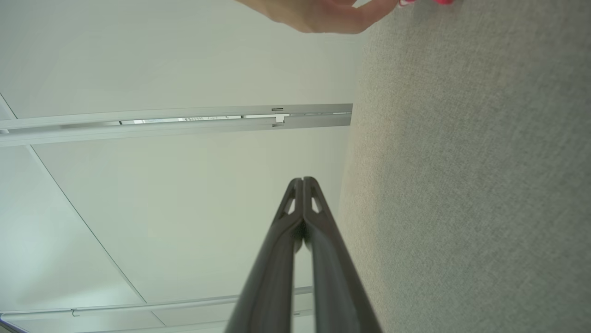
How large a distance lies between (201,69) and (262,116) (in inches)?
7.69

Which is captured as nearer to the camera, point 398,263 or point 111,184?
point 398,263

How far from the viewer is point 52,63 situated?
20.71 inches

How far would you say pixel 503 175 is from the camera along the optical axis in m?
0.134

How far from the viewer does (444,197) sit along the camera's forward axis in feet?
0.593

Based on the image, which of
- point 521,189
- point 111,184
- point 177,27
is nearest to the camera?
point 521,189

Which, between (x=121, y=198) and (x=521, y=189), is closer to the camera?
(x=521, y=189)

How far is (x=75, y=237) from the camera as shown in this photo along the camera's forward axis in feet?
2.672

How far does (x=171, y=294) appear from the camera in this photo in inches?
41.79

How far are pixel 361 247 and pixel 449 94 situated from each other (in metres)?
0.267

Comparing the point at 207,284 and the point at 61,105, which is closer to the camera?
the point at 61,105

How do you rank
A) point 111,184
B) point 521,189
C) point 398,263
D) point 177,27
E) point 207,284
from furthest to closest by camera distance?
point 207,284 > point 111,184 > point 177,27 > point 398,263 > point 521,189

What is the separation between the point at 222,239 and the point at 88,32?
0.741m

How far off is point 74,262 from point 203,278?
51.3cm

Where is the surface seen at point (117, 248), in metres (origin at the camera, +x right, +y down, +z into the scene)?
(-0.692, 0.321, 0.867)

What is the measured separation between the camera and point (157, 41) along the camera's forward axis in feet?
1.735

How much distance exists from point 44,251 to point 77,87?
29.38 inches

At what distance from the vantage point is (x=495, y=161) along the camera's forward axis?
138 millimetres

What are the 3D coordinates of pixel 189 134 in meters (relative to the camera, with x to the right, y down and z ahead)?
(-0.305, -0.091, 0.657)

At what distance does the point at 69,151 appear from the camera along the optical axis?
64.9 cm

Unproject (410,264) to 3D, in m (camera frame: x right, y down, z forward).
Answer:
(0.120, 0.102, 0.233)

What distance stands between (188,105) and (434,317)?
655mm

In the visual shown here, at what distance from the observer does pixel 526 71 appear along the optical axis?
11.6 centimetres
